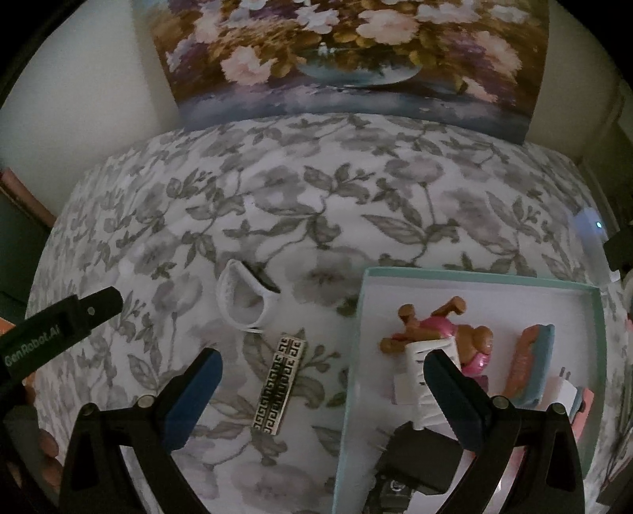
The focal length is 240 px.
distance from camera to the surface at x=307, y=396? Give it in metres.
0.172 metres

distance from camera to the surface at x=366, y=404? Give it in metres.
0.162 metres

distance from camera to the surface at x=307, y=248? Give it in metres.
0.215 metres

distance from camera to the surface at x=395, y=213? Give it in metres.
0.222 metres

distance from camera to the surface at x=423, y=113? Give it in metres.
0.271 metres

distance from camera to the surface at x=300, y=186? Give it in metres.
0.246 metres

